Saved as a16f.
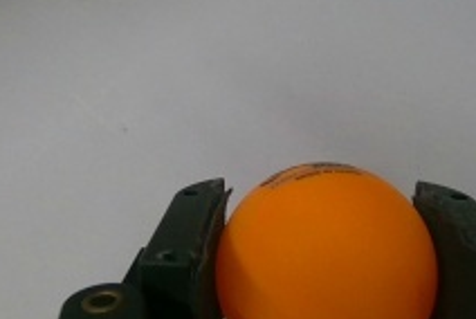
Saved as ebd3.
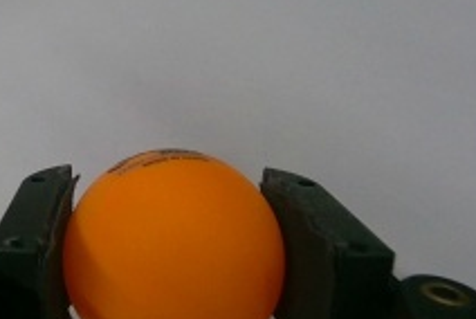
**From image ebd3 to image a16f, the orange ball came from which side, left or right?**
left

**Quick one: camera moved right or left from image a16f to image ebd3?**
right

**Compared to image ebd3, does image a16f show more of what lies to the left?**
yes

